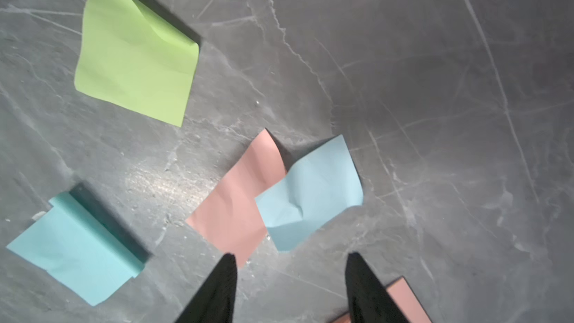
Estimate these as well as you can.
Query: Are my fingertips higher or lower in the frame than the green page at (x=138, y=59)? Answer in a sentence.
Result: The fingertips are lower in the frame.
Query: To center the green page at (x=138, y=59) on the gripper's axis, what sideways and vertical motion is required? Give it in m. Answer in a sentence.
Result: To center the green page at (x=138, y=59) on the tool axis, the gripper moves 0.100 m to the left and 0.059 m up.
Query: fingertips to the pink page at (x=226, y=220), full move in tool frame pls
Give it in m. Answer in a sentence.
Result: The TCP reaches the pink page at (x=226, y=220) after a tool-frame translation of 0.040 m to the left, 0.031 m down and 0.053 m forward.
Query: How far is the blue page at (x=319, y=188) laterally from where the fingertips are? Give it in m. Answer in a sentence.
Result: The horizontal offset in the image from the tool tip to the blue page at (x=319, y=188) is 0.024 m to the right.
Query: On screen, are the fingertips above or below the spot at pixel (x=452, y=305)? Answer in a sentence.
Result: The fingertips appear above the spot at pixel (x=452, y=305) in the shot.
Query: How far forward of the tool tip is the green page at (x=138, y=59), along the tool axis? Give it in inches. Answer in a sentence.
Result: The fingertips would come level with the green page at (x=138, y=59) after a forward move of 3.9 in.
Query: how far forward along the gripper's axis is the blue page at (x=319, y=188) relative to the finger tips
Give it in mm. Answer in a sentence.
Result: The blue page at (x=319, y=188) lies ahead of the gripper tips, along the gripper axis, by 70 mm.
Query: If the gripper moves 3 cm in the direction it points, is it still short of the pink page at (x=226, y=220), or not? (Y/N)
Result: Y
